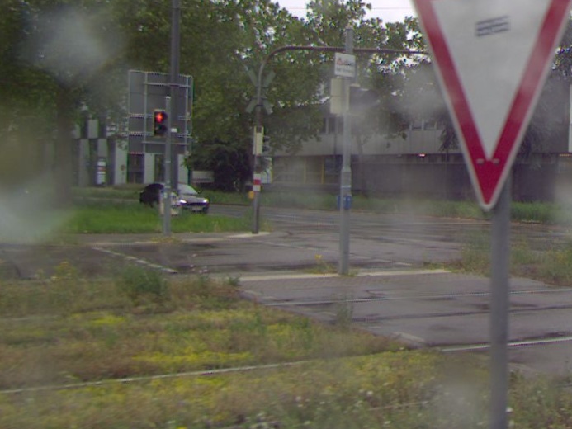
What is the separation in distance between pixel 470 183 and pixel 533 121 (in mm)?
258

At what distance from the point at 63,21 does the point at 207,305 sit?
2648 centimetres

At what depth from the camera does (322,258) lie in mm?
13215

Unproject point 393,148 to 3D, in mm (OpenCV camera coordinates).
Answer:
(328, -194, 2493)

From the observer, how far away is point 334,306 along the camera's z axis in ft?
25.3

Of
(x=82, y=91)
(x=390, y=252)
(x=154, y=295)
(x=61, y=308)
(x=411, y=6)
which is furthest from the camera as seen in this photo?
(x=82, y=91)

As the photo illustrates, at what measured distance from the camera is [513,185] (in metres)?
2.29

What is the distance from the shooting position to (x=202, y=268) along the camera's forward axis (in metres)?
10.8

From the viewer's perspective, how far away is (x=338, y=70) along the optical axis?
12591 millimetres

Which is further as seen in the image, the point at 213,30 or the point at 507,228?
the point at 213,30

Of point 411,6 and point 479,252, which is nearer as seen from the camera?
point 479,252

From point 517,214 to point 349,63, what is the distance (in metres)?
10.6

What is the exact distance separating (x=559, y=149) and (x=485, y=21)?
0.42 m

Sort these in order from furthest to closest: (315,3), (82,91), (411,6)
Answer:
1. (315,3)
2. (82,91)
3. (411,6)

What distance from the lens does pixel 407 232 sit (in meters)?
2.47

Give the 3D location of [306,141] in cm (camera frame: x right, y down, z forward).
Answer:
(210, -679, 8040)

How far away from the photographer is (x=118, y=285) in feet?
33.7

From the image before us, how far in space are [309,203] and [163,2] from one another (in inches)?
645

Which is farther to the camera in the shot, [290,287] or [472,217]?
[290,287]

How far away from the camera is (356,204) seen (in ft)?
139

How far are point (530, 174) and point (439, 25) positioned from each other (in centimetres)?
56

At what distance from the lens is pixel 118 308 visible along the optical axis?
921 cm

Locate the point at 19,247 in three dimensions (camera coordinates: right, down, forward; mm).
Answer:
(-4967, 571, 17455)
